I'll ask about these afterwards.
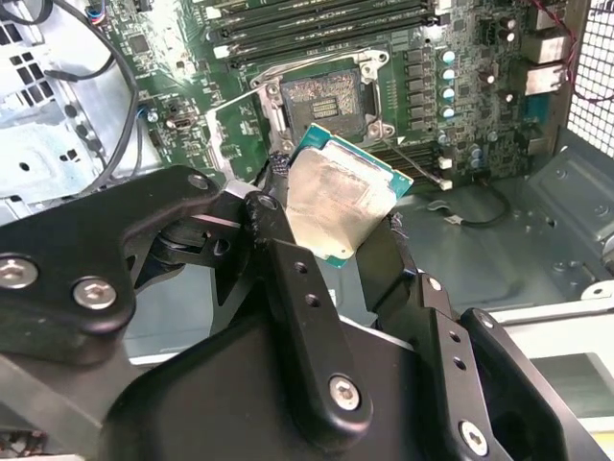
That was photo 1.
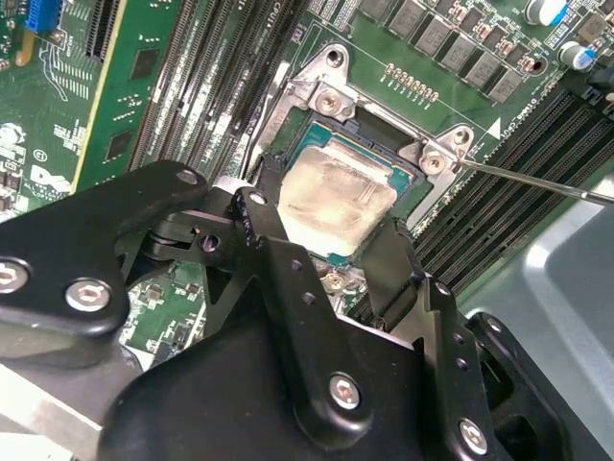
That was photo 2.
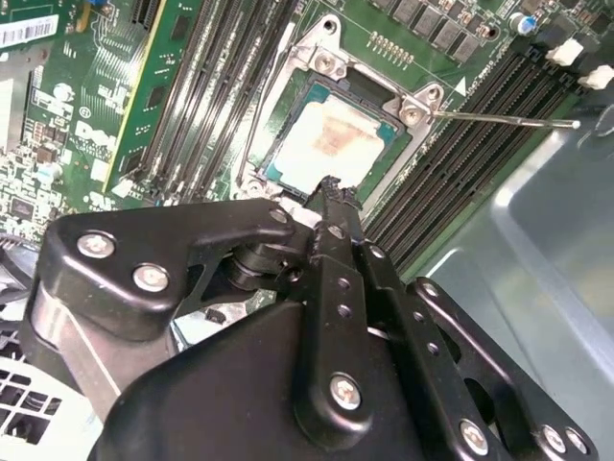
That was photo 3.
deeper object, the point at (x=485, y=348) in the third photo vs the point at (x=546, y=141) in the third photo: point at (x=546, y=141) in the third photo
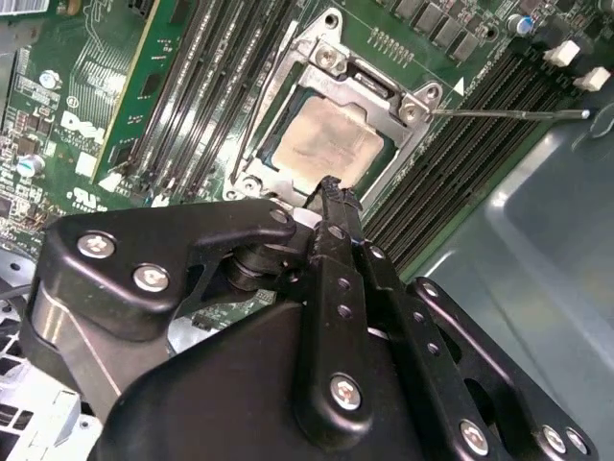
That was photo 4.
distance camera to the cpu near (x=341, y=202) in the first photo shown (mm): 145
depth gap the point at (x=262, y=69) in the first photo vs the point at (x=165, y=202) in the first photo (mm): 188
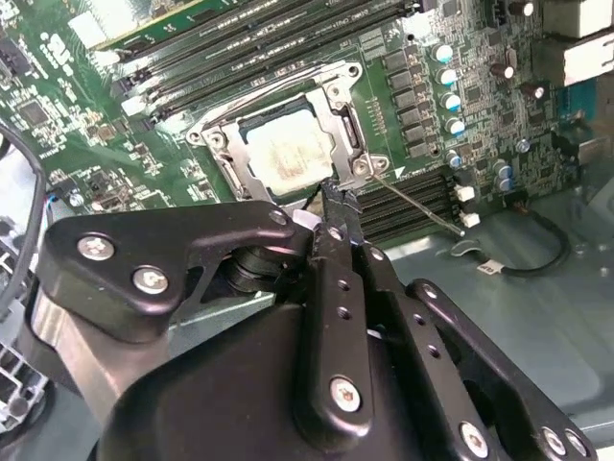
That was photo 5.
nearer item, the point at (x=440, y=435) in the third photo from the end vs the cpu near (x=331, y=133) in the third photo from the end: point at (x=440, y=435) in the third photo from the end
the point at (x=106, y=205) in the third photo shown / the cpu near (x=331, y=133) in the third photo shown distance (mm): 129
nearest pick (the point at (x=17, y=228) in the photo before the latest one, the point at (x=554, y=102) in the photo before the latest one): point at (x=554, y=102) in the photo before the latest one
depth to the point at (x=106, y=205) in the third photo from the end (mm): 209
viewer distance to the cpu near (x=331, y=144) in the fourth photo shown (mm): 178
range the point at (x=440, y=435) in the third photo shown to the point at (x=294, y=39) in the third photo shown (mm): 153
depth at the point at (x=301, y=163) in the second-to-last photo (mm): 182
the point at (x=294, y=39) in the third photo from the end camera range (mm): 160
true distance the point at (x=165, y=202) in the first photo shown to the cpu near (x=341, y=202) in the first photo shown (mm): 73
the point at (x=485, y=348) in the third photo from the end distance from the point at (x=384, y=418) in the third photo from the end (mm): 49
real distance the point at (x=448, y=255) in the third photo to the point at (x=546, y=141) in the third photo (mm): 77
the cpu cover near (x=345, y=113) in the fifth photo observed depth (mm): 210
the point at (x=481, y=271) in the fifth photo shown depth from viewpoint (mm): 222
